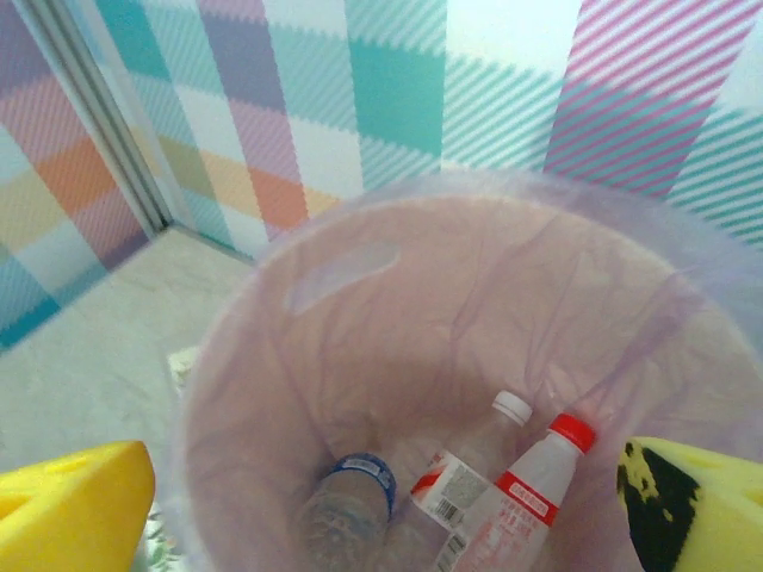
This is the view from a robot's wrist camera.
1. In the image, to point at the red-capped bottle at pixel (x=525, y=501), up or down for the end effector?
down
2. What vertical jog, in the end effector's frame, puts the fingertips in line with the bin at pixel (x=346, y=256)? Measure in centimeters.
4.2cm down
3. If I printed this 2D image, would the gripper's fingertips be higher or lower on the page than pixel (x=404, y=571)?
higher
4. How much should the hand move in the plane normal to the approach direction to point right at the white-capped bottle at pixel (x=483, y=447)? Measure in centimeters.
8.7cm right / 21.8cm down
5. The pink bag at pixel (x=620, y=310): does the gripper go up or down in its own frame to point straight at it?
down
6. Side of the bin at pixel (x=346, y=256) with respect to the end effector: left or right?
left
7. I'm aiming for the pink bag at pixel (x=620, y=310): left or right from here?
right
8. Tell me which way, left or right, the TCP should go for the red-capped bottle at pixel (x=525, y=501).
right
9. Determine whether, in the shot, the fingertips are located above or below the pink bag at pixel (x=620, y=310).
below
